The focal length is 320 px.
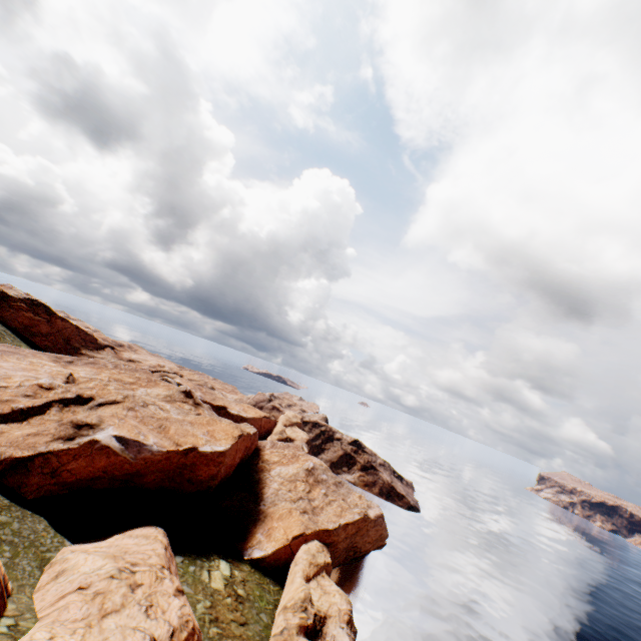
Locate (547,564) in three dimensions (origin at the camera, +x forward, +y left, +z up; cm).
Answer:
(7531, -5331, -5731)

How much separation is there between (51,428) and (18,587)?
44.7 ft

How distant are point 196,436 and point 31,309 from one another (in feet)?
152

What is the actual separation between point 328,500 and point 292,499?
5687 millimetres

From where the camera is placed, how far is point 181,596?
22.0 meters

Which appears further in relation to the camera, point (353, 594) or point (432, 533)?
point (432, 533)

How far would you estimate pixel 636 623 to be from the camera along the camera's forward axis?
61.9 meters

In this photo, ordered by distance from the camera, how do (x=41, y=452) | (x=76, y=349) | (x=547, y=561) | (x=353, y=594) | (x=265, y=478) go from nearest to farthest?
1. (x=41, y=452)
2. (x=353, y=594)
3. (x=265, y=478)
4. (x=76, y=349)
5. (x=547, y=561)

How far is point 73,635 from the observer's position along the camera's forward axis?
16.8 m

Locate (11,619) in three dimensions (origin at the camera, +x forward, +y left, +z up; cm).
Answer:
(1694, 1633, -1580)

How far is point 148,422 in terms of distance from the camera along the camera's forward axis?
40969mm

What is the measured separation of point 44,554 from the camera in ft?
73.9

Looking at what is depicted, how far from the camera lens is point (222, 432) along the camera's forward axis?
45625mm

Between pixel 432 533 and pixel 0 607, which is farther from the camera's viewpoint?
pixel 432 533

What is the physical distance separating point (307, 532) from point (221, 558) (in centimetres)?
1067

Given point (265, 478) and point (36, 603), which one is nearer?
point (36, 603)

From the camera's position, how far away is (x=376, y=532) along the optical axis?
4694 centimetres

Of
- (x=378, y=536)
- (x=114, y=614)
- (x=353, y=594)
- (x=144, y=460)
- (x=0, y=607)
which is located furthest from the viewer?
(x=378, y=536)

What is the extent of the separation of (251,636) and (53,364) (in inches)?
1765

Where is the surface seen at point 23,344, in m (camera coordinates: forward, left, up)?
(55.19, 51.13, -4.05)

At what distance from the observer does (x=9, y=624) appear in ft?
54.2

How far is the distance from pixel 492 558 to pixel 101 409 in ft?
259

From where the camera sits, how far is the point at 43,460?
90.1ft
